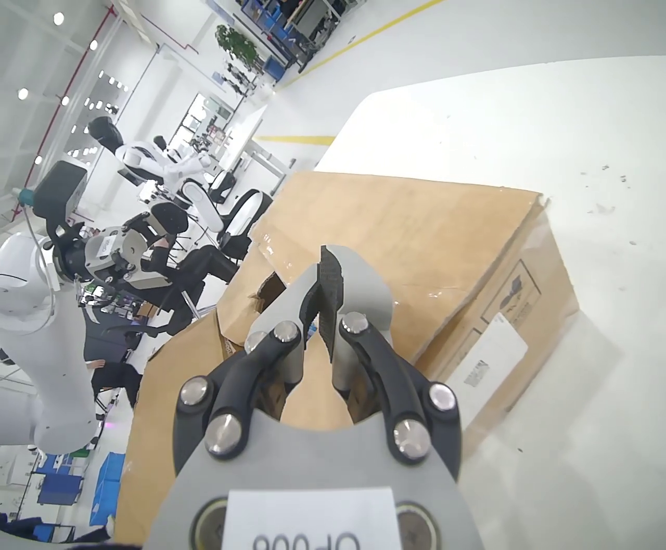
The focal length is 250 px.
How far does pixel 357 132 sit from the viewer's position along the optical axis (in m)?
0.617

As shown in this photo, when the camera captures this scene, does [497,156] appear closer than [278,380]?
No

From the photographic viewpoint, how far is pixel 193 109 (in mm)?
5237

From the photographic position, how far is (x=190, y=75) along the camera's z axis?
17.439 feet

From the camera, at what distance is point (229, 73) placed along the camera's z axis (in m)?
5.134

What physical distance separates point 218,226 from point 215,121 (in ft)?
15.470

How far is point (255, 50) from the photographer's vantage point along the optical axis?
14.807 ft

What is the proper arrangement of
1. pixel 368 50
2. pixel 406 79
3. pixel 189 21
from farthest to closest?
pixel 189 21
pixel 368 50
pixel 406 79

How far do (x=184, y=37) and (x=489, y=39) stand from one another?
6.446 metres

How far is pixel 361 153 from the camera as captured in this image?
22.10 inches

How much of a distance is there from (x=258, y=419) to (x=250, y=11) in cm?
591.8

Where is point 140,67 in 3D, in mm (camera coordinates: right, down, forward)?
(-4009, -4487, 5273)

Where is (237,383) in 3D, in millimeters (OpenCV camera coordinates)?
(-23, 32, 68)

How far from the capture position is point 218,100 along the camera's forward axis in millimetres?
5380

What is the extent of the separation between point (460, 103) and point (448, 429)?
48.6 cm

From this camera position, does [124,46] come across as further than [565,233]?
Yes

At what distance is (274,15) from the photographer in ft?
12.851

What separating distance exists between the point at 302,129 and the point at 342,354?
130.86 inches

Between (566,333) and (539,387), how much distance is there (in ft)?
0.161

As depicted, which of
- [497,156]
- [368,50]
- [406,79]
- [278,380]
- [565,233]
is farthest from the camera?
[368,50]

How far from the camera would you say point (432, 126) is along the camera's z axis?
415 mm

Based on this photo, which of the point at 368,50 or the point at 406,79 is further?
the point at 368,50

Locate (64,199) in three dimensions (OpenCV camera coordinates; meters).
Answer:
(-0.272, -0.072, 0.254)
